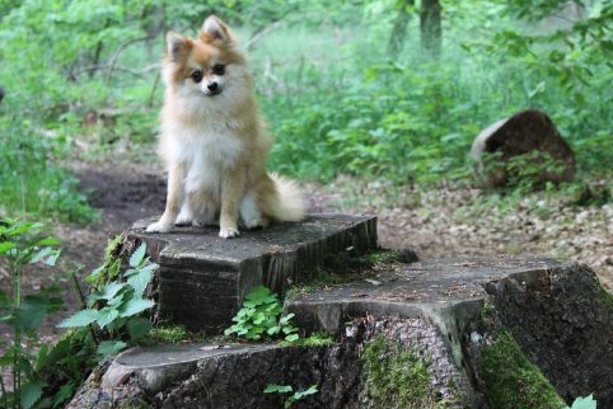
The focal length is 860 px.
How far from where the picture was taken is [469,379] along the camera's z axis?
3.12 metres

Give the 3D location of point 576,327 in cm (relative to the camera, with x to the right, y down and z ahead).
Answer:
(118, 54, 384)

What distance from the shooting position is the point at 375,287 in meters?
3.58

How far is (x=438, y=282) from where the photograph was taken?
3628 mm

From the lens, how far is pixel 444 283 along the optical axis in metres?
3.59

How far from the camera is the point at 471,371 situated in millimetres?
3170

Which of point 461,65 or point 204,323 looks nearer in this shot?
point 204,323

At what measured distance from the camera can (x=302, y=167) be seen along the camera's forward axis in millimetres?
11593

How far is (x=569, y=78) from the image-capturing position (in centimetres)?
871

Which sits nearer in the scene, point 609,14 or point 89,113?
point 609,14

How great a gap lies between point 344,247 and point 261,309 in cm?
78

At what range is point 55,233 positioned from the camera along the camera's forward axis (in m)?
8.08

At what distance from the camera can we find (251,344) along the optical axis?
10.7 ft

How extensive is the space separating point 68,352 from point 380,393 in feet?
4.23

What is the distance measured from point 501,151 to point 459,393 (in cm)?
651

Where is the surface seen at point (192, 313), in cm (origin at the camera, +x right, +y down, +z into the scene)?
(-46, 44, 348)

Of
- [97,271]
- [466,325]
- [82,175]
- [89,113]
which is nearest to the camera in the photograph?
[466,325]

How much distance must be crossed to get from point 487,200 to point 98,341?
248 inches

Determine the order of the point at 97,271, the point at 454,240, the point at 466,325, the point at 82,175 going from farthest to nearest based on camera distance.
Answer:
the point at 82,175 > the point at 454,240 > the point at 97,271 > the point at 466,325

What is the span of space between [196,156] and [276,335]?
133cm

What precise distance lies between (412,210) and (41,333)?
466 centimetres

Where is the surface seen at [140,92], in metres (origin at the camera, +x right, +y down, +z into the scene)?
(-3.17, -2.15, 16.35)
